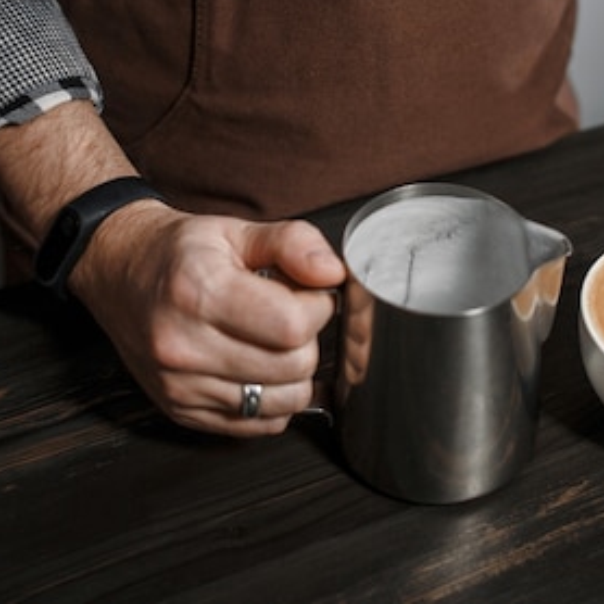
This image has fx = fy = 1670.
* **the metal milk pitcher at (444, 340) camera depth:** 62.0 cm
* **the black wristwatch at (83, 229) depth from viewpoint:** 72.9 cm
* **the point at (48, 122) distance from lens:** 76.9 cm
